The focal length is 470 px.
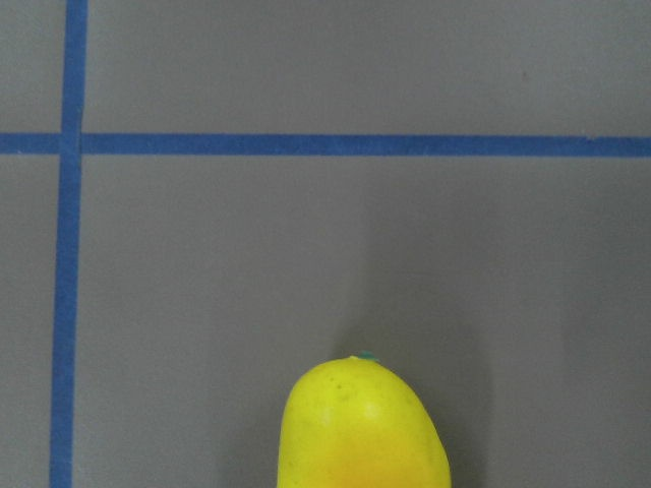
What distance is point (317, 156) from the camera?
0.21 m

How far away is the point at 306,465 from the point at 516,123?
0.547 feet

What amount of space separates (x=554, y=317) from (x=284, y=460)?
0.13 m

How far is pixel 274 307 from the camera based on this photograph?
0.21m

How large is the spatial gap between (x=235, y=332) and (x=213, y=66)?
0.12 m

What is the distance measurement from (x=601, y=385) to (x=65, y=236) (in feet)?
0.80

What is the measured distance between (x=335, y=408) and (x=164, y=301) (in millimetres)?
94

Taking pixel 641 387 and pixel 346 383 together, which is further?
pixel 641 387

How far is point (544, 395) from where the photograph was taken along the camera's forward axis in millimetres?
207

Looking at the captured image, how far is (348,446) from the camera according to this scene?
0.505 feet

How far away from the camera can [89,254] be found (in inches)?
8.15

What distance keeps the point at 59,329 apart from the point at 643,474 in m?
0.26

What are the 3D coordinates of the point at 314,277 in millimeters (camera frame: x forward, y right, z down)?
(208, -5, 13)

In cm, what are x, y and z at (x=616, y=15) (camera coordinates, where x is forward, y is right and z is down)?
(21.5, 13.3, -10.6)

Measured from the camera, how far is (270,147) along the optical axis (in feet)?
0.69

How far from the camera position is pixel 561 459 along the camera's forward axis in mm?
206

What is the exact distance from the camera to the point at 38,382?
204 mm

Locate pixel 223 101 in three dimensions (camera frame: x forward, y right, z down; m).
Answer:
(0.211, -0.046, -0.065)

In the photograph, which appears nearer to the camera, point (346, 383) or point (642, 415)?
point (346, 383)

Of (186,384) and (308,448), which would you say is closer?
(308,448)

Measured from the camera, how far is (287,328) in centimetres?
20.7
